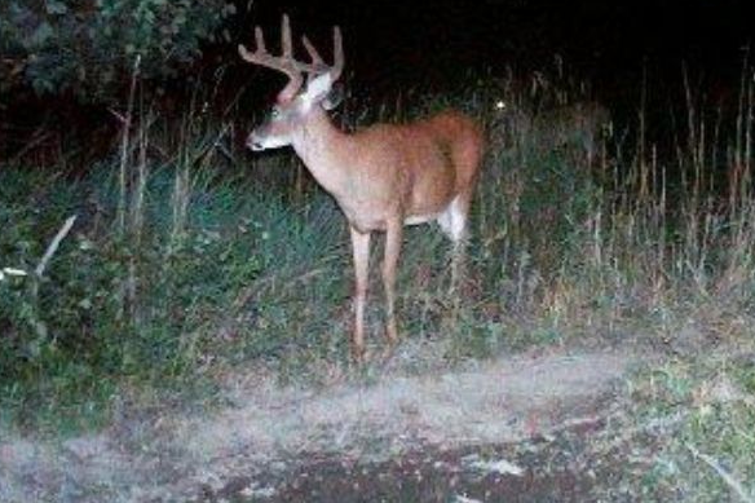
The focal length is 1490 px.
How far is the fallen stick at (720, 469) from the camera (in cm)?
566.0
